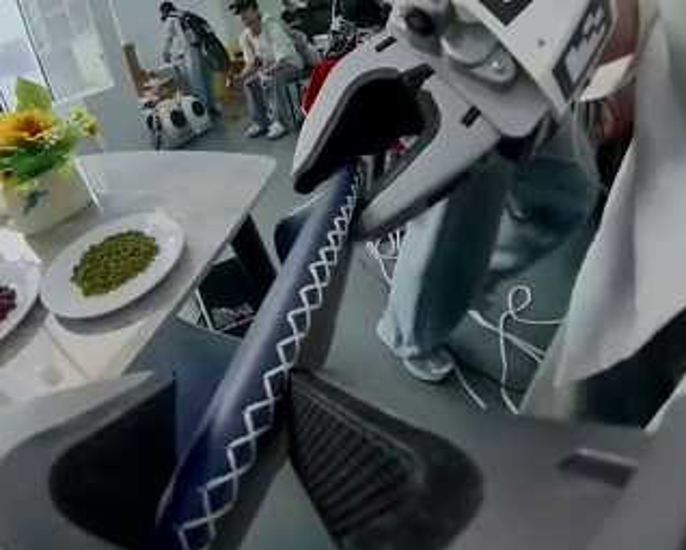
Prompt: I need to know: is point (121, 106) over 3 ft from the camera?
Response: Yes.

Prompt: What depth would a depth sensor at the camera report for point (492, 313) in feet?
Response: 3.9

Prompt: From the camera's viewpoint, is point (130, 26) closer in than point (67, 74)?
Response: No.

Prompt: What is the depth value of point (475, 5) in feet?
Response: 0.4

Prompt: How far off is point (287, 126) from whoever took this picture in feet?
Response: 8.8

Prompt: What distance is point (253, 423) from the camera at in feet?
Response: 0.3

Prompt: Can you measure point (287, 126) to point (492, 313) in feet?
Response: 7.6

